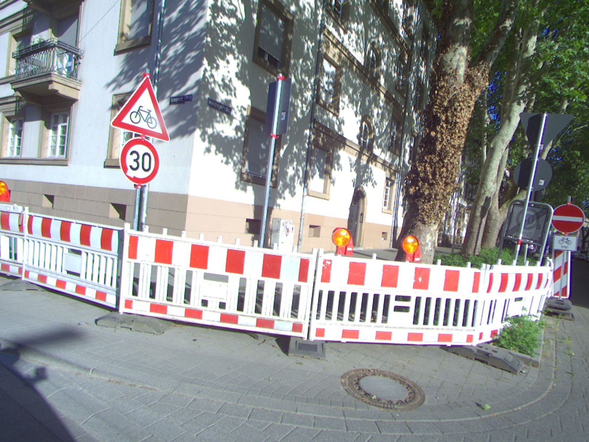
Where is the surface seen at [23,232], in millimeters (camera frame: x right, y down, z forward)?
(-3782, 157, 5323)

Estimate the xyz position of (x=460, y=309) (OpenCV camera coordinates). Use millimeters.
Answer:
(2439, 1246, 5165)

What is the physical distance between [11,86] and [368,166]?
15.1 m

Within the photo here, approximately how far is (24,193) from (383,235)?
16168mm

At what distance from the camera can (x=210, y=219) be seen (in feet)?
31.0

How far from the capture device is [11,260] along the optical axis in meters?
7.01

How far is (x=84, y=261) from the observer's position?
766cm

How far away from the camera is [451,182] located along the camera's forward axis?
20.1 feet

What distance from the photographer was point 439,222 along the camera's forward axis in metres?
6.41

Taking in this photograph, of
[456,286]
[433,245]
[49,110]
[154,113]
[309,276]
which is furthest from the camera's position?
[49,110]

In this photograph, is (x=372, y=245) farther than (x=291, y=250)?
Yes

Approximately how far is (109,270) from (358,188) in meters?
11.7

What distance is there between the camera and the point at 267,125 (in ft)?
14.7

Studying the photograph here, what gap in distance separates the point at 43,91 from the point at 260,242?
29.6 ft

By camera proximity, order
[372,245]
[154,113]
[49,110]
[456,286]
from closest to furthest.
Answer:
[456,286], [154,113], [49,110], [372,245]

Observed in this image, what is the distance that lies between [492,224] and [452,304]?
1321 cm

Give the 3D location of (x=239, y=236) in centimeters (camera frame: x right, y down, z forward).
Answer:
(-153, 43, 1037)

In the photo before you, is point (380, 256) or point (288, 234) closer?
point (288, 234)

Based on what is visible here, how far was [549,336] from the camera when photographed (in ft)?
18.3

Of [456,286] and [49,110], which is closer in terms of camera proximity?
[456,286]

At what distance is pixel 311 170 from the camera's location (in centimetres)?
1308

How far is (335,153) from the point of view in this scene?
14459mm

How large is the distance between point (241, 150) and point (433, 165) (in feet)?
18.5
